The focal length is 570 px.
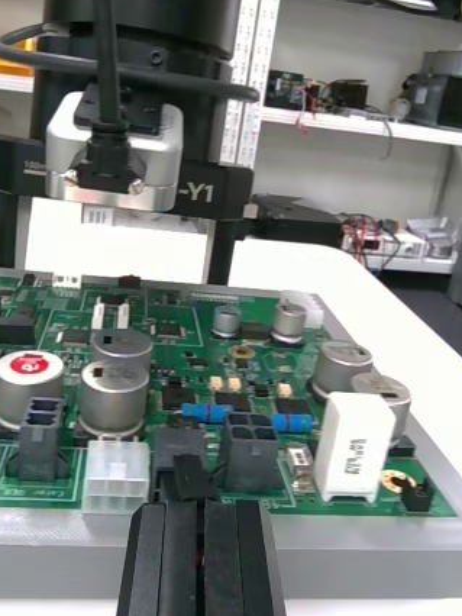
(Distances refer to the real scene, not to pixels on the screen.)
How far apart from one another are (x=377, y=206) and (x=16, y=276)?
2.93 metres

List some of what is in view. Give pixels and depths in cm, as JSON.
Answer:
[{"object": "black plug", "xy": [181, 458], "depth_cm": 13.4}]

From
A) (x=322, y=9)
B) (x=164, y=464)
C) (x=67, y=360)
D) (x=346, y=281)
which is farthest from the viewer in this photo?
(x=322, y=9)

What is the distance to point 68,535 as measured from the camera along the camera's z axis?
0.404 feet

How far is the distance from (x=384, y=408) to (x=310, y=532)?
0.113ft

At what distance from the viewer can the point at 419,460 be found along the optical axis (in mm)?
166

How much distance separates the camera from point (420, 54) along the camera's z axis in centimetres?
282.1

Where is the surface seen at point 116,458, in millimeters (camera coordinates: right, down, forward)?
(-27, 35, 137)

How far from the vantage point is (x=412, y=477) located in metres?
0.16

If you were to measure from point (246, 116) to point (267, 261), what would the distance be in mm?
1335

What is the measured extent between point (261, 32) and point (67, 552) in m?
2.14

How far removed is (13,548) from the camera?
0.12m

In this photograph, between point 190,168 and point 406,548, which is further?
point 190,168

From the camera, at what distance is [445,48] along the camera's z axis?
282.5 centimetres

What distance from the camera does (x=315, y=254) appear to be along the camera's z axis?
0.92m

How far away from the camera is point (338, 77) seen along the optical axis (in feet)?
9.17

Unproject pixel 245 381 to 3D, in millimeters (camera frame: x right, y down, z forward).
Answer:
(5, 25, 198)

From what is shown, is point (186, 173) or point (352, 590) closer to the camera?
point (352, 590)
